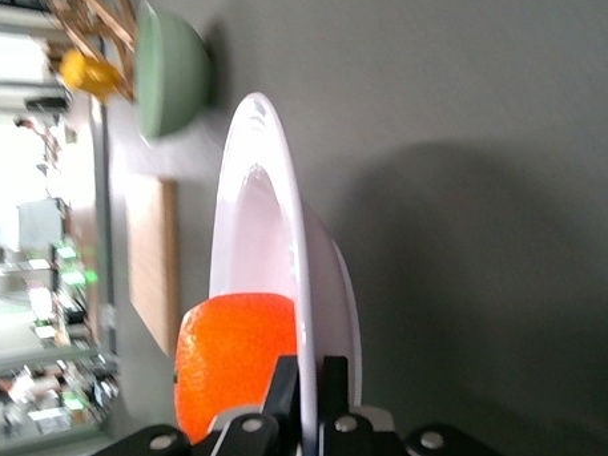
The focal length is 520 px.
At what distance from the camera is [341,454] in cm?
10.9

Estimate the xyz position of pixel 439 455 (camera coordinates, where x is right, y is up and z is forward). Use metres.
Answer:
(0.028, -0.047, 0.105)

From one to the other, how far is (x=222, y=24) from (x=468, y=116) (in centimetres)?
33.3

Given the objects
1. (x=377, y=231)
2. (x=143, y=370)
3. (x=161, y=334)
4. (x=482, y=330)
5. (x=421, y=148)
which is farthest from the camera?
(x=143, y=370)

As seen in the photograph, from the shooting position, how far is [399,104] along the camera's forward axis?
236 millimetres

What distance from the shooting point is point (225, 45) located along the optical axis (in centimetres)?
45.9

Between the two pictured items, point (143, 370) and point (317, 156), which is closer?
point (317, 156)

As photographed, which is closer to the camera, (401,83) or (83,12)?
(401,83)

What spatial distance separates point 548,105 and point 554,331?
0.075 meters

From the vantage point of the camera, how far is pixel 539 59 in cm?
16.6

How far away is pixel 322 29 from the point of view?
0.299 metres

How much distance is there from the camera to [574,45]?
0.154 meters

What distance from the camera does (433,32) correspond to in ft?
0.698

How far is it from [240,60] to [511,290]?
1.047ft

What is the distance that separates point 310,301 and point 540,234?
84mm

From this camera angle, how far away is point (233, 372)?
0.189 m

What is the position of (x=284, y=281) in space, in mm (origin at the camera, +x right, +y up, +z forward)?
(-10, -27, 269)

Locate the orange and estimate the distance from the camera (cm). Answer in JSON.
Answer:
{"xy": [232, 356], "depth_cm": 19.2}
